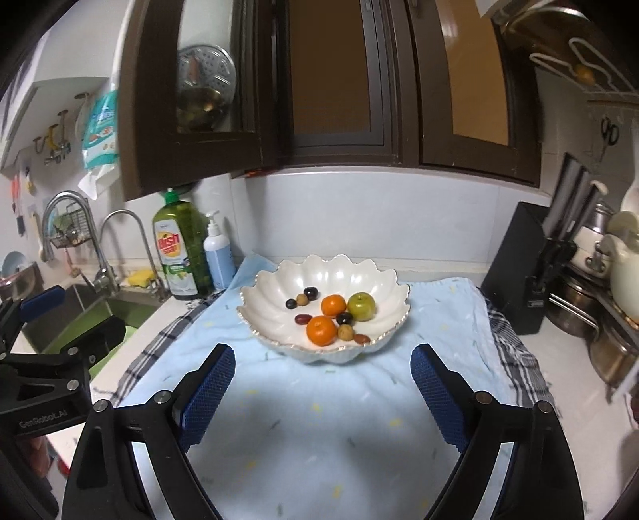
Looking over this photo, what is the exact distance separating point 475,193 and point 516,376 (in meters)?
0.363

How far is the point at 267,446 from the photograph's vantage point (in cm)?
22.6

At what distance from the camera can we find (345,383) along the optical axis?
308 millimetres

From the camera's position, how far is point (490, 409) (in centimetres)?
6.1

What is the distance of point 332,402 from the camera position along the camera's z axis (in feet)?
0.929

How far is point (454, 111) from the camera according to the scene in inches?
15.94

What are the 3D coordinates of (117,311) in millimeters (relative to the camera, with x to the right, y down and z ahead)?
(-674, 118, 589)

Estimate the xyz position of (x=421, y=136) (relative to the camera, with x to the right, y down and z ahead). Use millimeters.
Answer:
(217, -304, 449)

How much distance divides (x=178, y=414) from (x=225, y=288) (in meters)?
0.501

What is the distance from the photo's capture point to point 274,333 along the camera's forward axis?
392 millimetres

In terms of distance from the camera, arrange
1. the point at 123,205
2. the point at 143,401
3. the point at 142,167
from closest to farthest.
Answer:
the point at 142,167
the point at 143,401
the point at 123,205

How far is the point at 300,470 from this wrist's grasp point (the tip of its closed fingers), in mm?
185

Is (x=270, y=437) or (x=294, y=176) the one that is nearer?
(x=270, y=437)

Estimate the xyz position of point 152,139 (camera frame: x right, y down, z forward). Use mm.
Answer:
(-212, -168, 216)

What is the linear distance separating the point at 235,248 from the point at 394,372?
0.444 meters

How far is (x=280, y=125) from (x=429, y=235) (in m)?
0.454

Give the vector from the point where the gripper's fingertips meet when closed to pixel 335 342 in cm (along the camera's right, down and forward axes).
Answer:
(1.8, 6.8, 24.5)

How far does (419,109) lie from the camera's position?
420 millimetres

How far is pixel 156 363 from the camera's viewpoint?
12.86 inches

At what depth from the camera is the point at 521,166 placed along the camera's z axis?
419 millimetres

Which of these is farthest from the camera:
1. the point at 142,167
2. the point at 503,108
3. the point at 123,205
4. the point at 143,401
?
the point at 123,205

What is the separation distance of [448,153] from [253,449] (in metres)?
0.634

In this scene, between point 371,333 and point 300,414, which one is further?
point 371,333

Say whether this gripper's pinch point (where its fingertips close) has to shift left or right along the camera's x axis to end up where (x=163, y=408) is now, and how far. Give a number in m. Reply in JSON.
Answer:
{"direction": "left", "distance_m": 0.057}

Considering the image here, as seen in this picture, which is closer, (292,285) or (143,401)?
(143,401)

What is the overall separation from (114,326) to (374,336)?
0.341m

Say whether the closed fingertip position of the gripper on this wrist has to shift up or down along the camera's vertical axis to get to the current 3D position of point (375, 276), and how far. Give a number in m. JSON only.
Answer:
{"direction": "up", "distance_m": 0.035}
